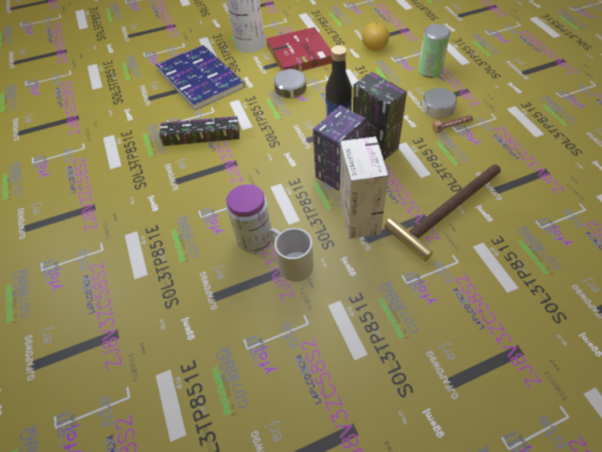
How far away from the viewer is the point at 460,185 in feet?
3.356

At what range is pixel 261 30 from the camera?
1335 mm

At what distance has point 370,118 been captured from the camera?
3.333 feet

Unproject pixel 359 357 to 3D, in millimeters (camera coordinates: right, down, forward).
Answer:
(103, 228, 807)

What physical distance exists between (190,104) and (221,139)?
0.551ft

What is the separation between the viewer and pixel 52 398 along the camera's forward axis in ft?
2.637

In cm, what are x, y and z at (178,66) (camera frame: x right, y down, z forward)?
(-33.6, -43.9, 131.1)

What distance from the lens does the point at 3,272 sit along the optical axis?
961 mm

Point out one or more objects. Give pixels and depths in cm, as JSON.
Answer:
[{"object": "box", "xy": [300, 50], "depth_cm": 131.3}, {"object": "can", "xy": [439, 103], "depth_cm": 113.7}, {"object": "mug", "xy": [293, 248], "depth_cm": 92.7}]

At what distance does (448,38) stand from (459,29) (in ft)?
0.886

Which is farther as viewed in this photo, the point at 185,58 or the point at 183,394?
the point at 185,58

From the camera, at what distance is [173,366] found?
0.821 m

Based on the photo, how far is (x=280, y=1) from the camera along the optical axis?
152.7 centimetres

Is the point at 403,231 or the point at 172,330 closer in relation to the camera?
the point at 172,330

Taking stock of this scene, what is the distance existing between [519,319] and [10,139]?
4.023 feet

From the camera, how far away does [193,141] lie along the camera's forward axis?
1.145 metres

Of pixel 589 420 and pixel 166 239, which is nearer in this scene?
pixel 589 420

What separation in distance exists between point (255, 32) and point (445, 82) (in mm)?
546
